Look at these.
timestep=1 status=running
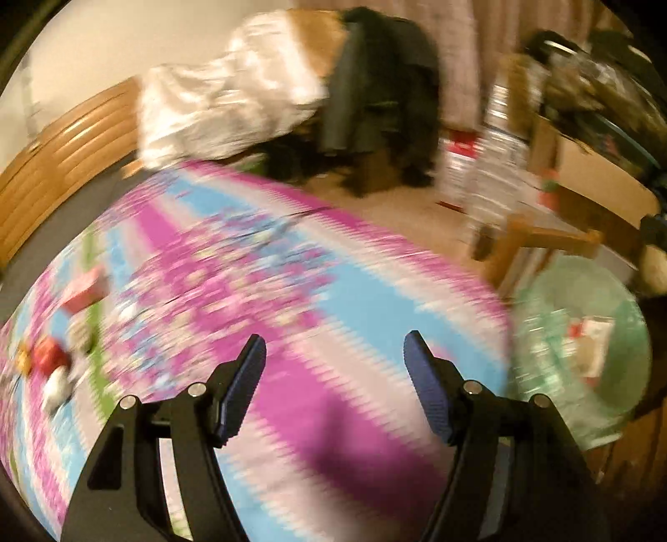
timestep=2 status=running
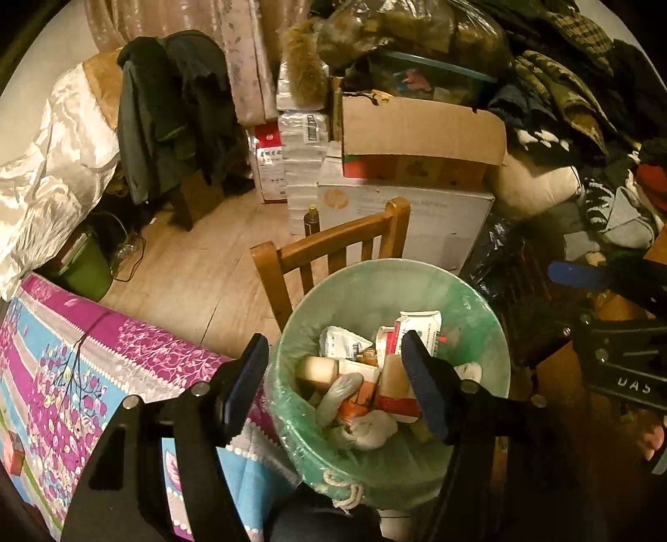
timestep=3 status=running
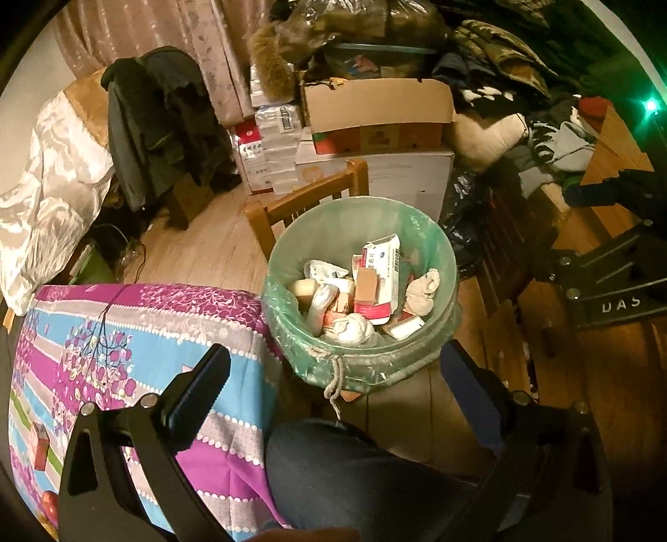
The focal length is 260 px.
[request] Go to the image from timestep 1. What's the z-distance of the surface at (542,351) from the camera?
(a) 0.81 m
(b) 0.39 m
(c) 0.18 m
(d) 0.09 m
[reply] c
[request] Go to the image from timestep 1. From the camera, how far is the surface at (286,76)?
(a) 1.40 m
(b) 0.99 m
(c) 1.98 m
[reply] b
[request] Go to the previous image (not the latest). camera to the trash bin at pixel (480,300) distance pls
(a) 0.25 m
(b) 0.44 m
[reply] a
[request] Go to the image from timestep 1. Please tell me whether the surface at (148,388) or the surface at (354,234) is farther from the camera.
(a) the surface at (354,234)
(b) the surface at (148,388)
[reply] a
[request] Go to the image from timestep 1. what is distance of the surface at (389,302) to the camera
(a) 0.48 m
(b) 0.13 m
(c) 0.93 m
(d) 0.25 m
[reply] d
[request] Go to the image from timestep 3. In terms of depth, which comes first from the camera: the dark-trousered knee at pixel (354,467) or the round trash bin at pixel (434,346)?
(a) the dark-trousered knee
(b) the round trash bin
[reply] a
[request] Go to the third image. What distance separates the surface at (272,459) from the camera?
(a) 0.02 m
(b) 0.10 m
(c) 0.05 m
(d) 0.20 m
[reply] d
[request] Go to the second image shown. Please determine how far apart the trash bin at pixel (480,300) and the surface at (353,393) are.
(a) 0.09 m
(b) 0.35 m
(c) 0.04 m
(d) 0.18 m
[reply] d
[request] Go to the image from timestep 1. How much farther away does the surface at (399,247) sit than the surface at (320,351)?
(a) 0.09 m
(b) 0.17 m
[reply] a
